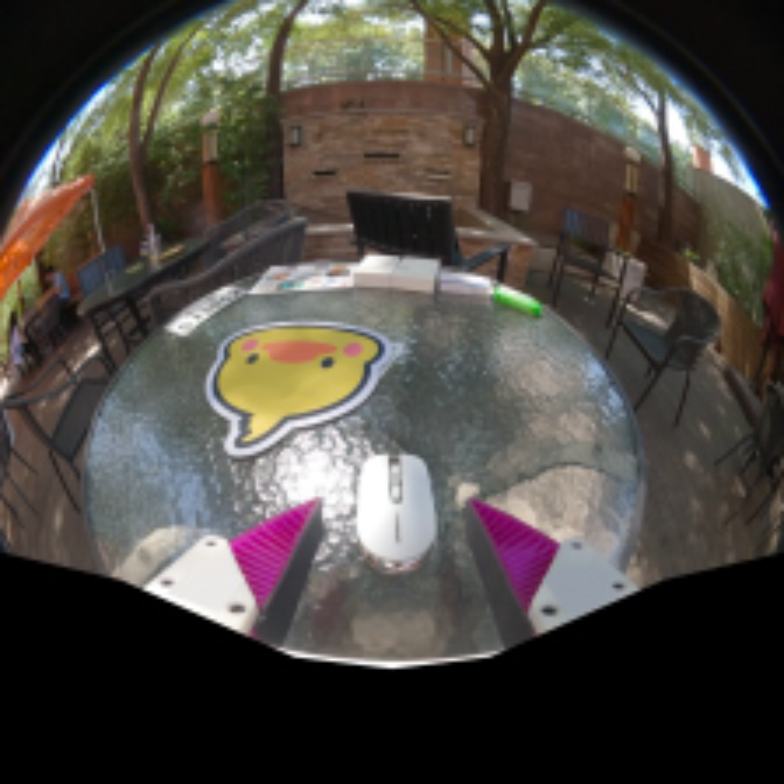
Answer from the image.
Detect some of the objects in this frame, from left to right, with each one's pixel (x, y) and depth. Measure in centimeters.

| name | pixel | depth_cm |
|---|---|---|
| yellow duck mouse pad | [271, 379] | 34.5 |
| wicker chair | [285, 243] | 85.0 |
| white box | [372, 271] | 53.8 |
| black metal bench | [390, 222] | 101.0 |
| white computer mouse | [397, 526] | 19.8 |
| white box | [411, 274] | 53.3 |
| green marker | [505, 295] | 51.0 |
| white box | [519, 190] | 341.7 |
| wicker chair | [586, 246] | 314.0 |

